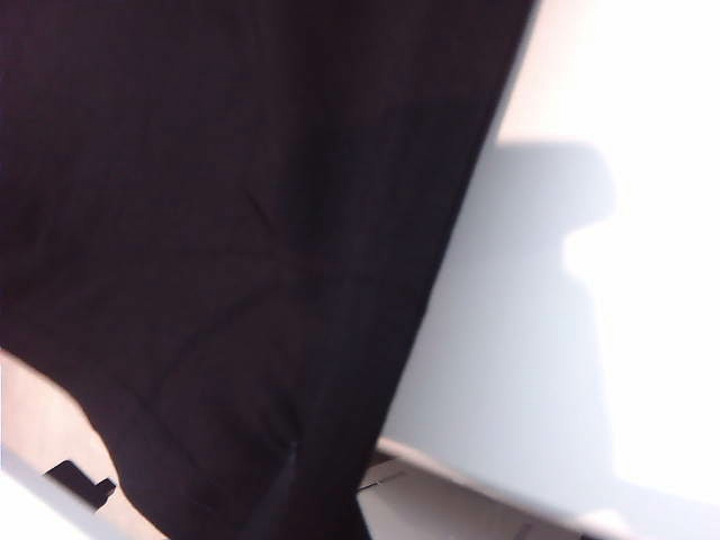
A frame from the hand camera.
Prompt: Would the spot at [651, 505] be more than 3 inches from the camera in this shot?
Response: yes

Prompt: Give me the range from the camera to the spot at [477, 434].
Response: 167 millimetres

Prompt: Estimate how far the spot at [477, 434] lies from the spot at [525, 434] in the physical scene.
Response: 16 millimetres

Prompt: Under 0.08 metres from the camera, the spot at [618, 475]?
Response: no

